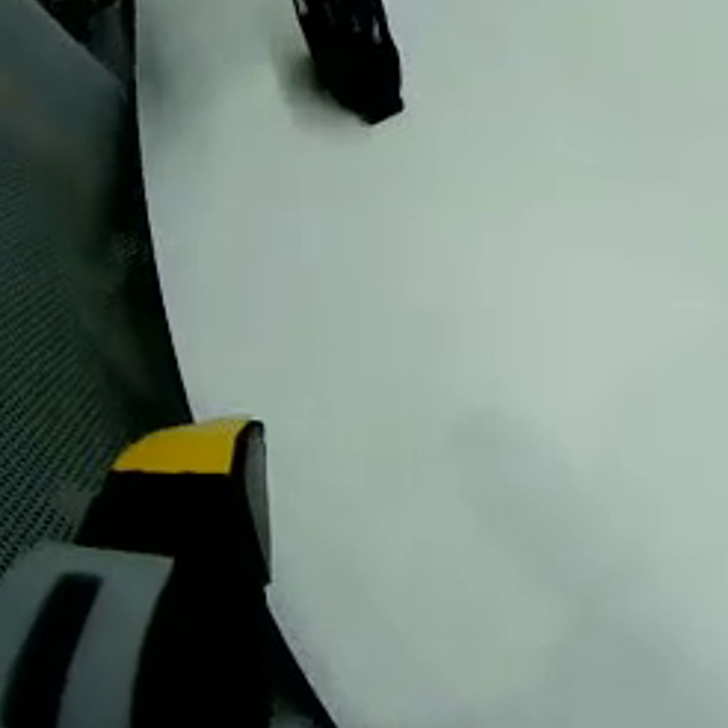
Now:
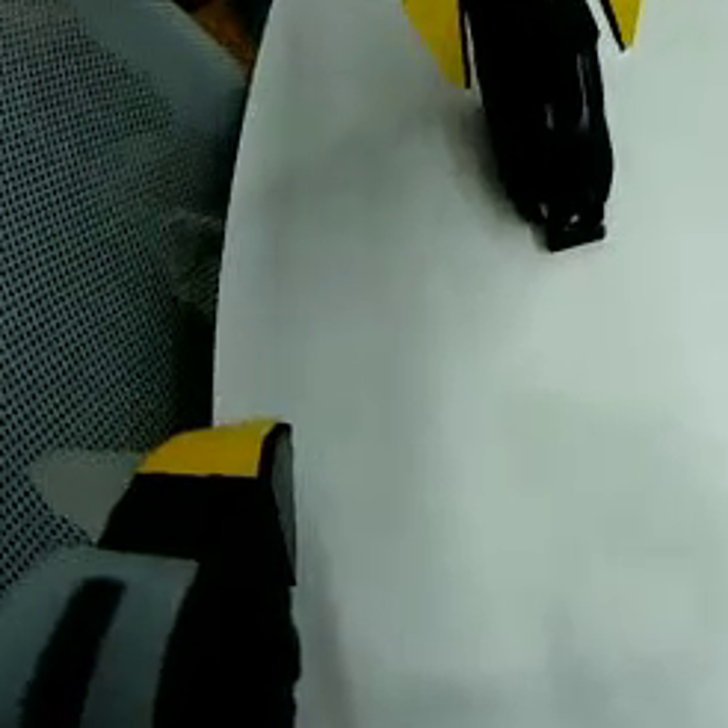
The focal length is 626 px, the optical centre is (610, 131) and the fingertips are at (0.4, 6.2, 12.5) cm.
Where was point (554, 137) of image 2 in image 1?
[359, 40]
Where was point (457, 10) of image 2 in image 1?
out of view
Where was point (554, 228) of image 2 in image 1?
[369, 112]
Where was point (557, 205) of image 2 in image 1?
[372, 91]
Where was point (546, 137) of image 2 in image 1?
[352, 40]
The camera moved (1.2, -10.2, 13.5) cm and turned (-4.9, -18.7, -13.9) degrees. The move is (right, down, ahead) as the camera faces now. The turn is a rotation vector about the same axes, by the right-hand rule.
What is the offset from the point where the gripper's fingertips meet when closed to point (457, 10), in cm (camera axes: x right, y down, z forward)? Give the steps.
In image 1: out of view, so can't triangulate
Depth ≈ 21.5 cm
Right of the camera ≈ -5.4 cm
Down from the camera ≈ -4.3 cm
Offset = (right, down, depth) − fingertips = (-5.4, -4.3, 21.5) − (0.4, 6.2, 12.5) = (-5.8, -10.5, 9.0) cm
Between the fingers? no
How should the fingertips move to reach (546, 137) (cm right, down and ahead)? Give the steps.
In image 1: (352, 40)
Lens distortion: too large to triangulate
Depth ≈ 22.0 cm
Right of the camera = (x − centre x) × depth ÷ focal length = (546 − 610) × 22.0 ÷ 626 = -2.2 cm
Down from the camera = (y − centre y) × depth ÷ focal length = (137 − 131) × 22.0 ÷ 626 = 0.2 cm
Offset = (right, down, depth) − fingertips = (-2.2, 0.2, 22.0) − (0.4, 6.2, 12.5) = (-2.6, -6.0, 9.5) cm
Between the fingers? no
